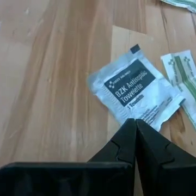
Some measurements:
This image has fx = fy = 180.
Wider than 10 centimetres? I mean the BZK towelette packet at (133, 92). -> no
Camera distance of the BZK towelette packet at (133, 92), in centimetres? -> ~12.2 centimetres
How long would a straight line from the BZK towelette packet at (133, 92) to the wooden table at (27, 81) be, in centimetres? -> ~6.6 centimetres
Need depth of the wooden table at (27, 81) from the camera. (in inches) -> ~4.1 inches
